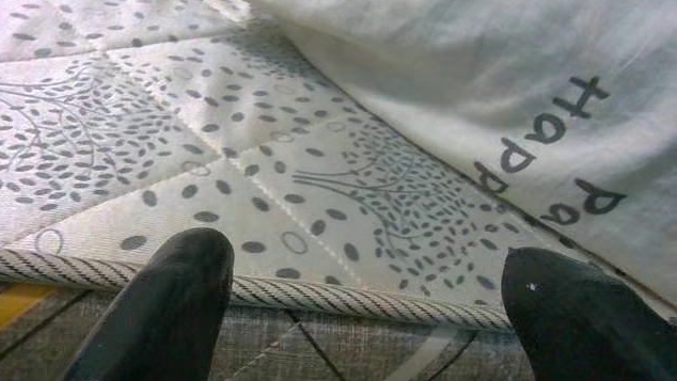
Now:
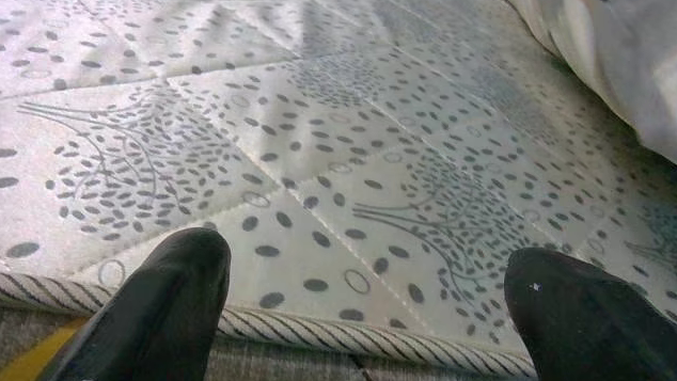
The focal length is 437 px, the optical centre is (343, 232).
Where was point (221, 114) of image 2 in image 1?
[163, 87]
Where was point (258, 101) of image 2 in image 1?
[202, 74]
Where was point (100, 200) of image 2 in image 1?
[36, 172]
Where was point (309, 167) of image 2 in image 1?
[251, 136]
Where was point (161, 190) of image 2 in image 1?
[99, 161]
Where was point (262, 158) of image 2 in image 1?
[203, 129]
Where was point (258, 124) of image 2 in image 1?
[201, 96]
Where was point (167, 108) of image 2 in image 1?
[106, 81]
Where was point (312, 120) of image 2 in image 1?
[256, 91]
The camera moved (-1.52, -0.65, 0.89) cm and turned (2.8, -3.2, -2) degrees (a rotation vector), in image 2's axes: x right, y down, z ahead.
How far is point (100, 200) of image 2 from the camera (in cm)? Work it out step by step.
Same point in image 1: (36, 172)
Lens distortion: small
Without the rotation = (36, 172) rotated by (-2.8, 3.2, 2) degrees = (75, 186)
Shift in x = 75 − 100 = -25 px
Pixels from centre = 75 − 343 = -268 px
Depth = (focal length × move right − pixels from centre × move ahead) ÷ shift = (437 × (-1.52) − (-268) × 0.89) ÷ (-25) = (-664.24 − (-238.52)) ÷ (-25) = -425.72 ÷ (-25) = 17.0 cm
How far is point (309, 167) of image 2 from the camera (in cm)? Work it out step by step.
Same point in image 1: (251, 136)
Lens distortion: small
Without the rotation = (251, 136) rotated by (-2.8, 3.2, 2) degrees = (280, 156)
Shift in x = 280 − 309 = -29 px
Pixels from centre = 280 − 343 = -63 px
Depth = (focal length × move right − pixels from centre × move ahead) ÷ shift = (437 × (-1.52) − (-63) × 0.89) ÷ (-29) = (-664.24 − (-56.07)) ÷ (-29) = -608.17 ÷ (-29) = 21.0 cm
